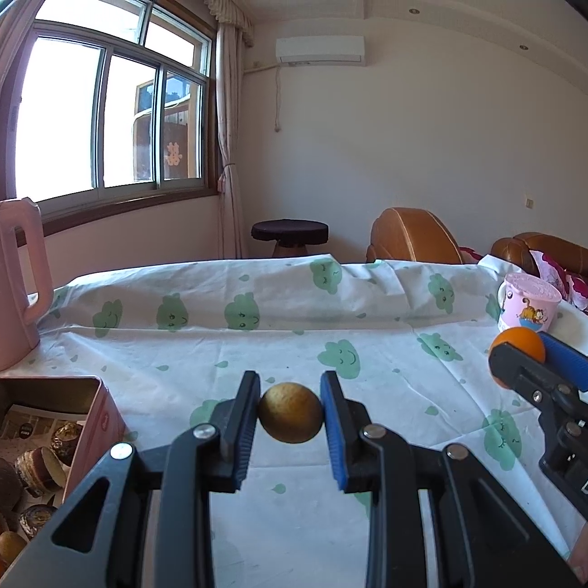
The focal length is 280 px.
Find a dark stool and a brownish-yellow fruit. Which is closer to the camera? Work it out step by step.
Dark stool: pixel (291, 233), depth ~ 195.2 cm
Brownish-yellow fruit: pixel (291, 413), depth ~ 10.1 cm
Comparison: 10.1 < 195.2
Closer to the camera: brownish-yellow fruit
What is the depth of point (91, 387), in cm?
17.6
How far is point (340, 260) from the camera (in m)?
2.524
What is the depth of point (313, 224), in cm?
215.9
